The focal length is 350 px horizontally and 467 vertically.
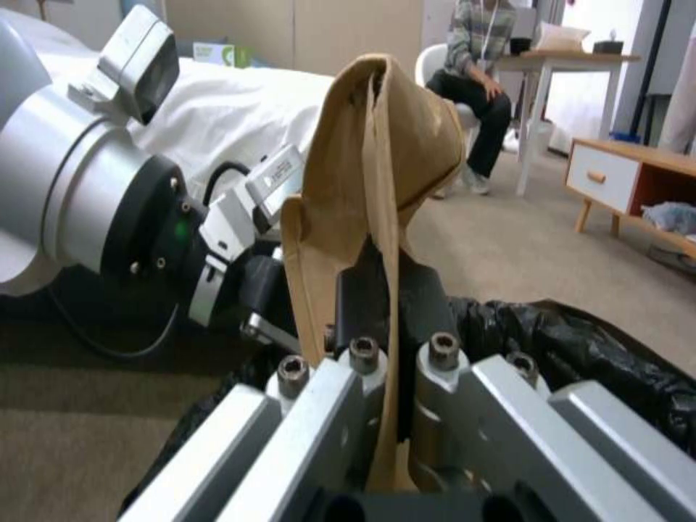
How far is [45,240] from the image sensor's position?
0.694 ft

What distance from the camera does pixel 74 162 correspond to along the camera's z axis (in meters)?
0.206

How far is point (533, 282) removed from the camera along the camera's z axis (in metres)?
1.449

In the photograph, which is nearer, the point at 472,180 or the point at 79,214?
the point at 79,214

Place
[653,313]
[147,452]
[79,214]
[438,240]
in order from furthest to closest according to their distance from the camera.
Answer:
[438,240] > [653,313] > [147,452] > [79,214]

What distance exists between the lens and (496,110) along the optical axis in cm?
232.6

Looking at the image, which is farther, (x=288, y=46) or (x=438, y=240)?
(x=288, y=46)

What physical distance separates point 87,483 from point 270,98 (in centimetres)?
63.2

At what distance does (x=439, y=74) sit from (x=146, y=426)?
2414 mm

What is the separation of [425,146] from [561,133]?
466.8 centimetres

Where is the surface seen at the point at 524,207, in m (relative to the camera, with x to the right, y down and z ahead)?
(1.155, -0.250, 2.307)

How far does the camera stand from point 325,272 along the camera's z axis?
150 mm

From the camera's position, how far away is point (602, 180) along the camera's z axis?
1.813 m

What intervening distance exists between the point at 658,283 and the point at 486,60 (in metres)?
1.534

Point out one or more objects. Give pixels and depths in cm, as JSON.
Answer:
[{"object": "cardboard", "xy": [377, 160], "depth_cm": 11.2}]

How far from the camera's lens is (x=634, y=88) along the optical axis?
3269mm

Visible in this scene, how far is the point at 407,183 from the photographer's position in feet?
0.437

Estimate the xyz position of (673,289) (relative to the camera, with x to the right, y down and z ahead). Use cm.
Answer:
(135.1, 9.8, 145.7)
